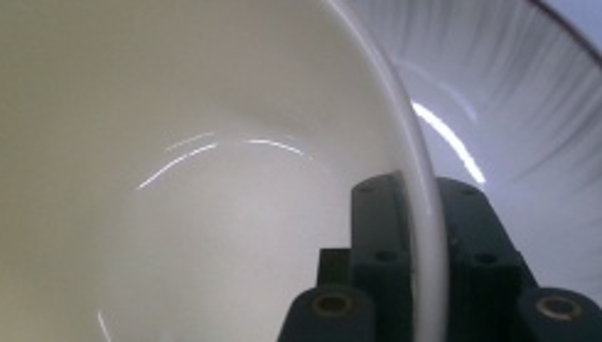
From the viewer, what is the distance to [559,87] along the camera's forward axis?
12.1 cm

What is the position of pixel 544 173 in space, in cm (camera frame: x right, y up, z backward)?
(6.1, -0.1, -12.7)

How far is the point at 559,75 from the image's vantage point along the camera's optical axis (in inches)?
4.74

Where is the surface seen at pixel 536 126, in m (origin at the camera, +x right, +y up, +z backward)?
(0.059, 0.011, -0.128)

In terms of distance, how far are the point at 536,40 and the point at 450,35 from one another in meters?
0.02

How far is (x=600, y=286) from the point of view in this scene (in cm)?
11.3

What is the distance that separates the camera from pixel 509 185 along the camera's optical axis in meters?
0.13

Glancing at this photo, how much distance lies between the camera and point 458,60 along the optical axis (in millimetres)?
139

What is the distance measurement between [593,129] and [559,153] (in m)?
0.01

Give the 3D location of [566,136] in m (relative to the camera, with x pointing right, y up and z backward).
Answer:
(0.064, 0.008, -0.122)

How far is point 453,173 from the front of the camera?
0.14 m

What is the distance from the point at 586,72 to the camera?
0.11 m

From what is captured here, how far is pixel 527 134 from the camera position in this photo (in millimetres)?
130

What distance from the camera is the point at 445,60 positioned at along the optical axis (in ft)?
0.46
